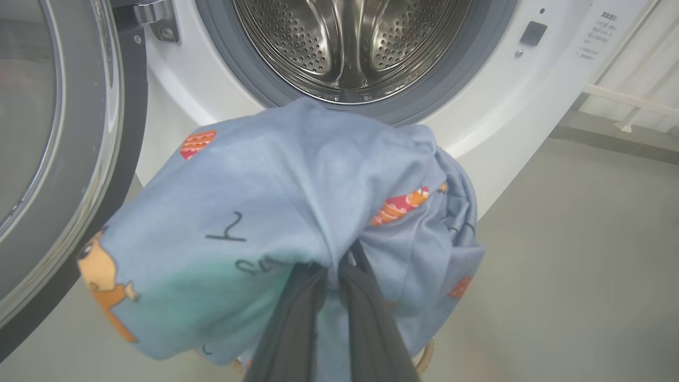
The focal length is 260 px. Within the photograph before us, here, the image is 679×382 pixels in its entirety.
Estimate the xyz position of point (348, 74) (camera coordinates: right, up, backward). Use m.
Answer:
(0.015, 0.183, -0.353)

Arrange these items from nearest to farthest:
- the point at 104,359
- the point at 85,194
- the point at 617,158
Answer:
1. the point at 85,194
2. the point at 104,359
3. the point at 617,158

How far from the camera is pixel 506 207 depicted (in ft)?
2.643

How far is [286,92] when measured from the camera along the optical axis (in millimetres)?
340

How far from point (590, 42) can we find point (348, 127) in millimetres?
357

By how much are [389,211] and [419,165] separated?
20mm

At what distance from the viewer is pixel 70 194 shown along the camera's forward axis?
0.163 meters

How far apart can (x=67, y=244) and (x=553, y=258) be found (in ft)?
3.038

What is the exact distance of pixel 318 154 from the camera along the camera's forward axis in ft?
0.292

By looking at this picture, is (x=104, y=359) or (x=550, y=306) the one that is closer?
(x=104, y=359)

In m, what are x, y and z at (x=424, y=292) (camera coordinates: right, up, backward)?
(0.035, -0.035, -0.106)

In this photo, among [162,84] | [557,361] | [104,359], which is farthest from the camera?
[557,361]

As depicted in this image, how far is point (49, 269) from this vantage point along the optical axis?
0.474 ft

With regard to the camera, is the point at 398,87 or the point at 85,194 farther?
the point at 398,87

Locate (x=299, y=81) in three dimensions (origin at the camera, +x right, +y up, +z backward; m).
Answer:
(-0.051, 0.171, -0.350)

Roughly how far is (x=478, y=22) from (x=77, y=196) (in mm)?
396

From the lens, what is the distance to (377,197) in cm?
9.1

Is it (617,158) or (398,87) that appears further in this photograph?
(617,158)

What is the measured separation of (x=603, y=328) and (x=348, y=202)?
0.818m

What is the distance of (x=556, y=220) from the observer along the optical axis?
0.801 metres

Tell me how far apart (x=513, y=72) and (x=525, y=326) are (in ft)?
1.674

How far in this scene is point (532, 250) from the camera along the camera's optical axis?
0.694m

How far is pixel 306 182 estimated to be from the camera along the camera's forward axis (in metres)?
0.083
